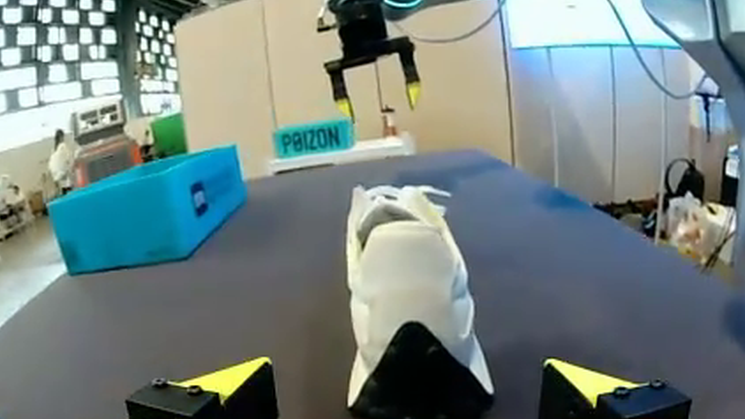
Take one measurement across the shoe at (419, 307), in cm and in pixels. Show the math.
Real span ≈ 6.7 cm
Opposite edges: (352, 309), (474, 307)
Span in pixels = sqrt((474 - 352)^2 + (309 - 307)^2) = 122 px
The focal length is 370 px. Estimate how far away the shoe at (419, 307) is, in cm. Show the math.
Distance = focal length * real span / span in pixels = 370 * 6.7 / 122 = 20.3 cm
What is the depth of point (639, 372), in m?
0.212
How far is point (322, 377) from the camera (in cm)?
25.4
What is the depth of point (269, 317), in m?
0.340
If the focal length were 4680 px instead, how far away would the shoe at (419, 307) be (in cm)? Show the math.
Distance = focal length * real span / span in pixels = 4680 * 6.7 / 122 = 257.0 cm
